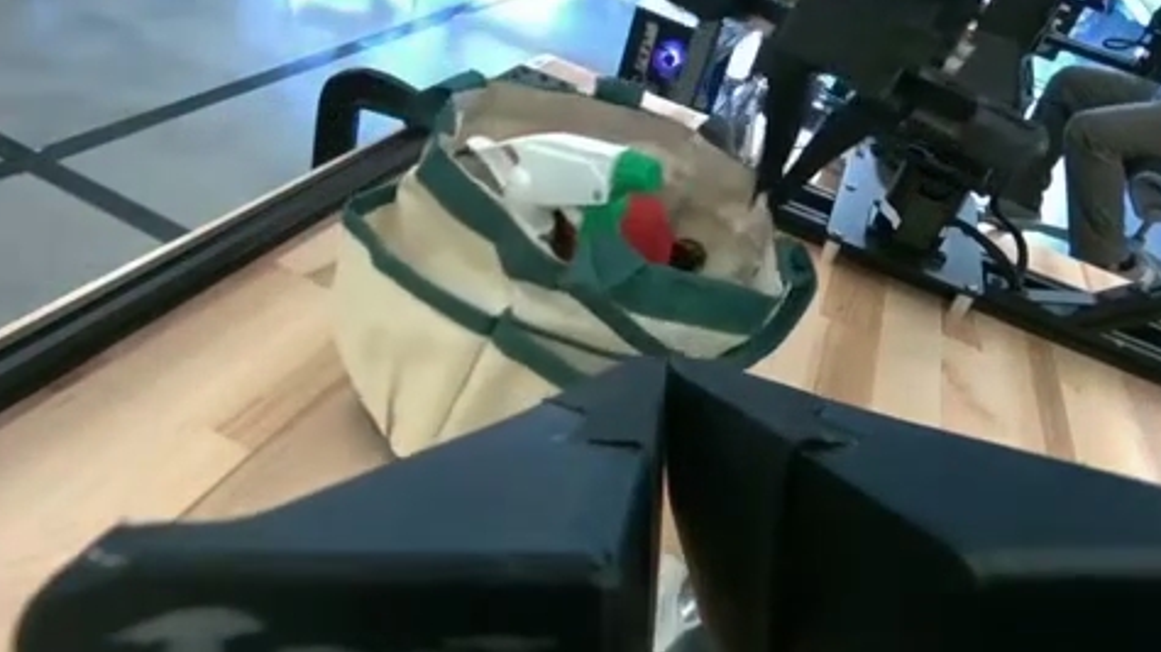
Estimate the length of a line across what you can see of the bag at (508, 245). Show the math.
Physical size ≈ 20.3 cm
Endpoints: (333, 292), (752, 182)
Size in the image = sqrt((752 - 333)^2 + (292 - 182)^2) = 433 px
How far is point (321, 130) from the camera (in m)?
0.63
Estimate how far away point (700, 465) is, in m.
0.08
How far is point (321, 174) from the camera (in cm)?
53.2
